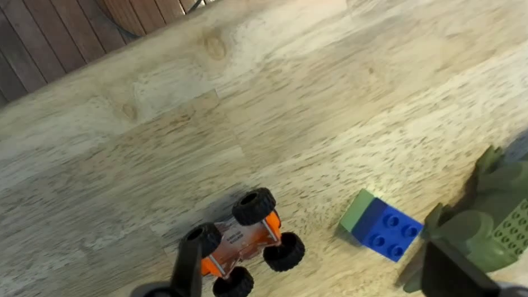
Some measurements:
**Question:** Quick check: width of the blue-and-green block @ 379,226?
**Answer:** approximately 31 millimetres

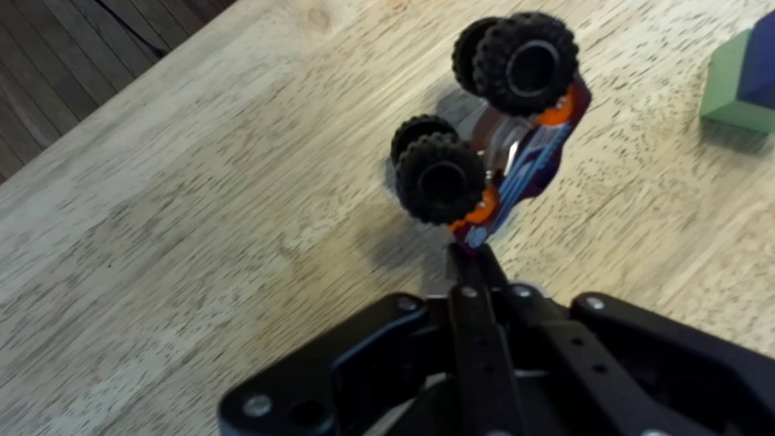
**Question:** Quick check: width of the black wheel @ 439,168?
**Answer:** approximately 26 millimetres

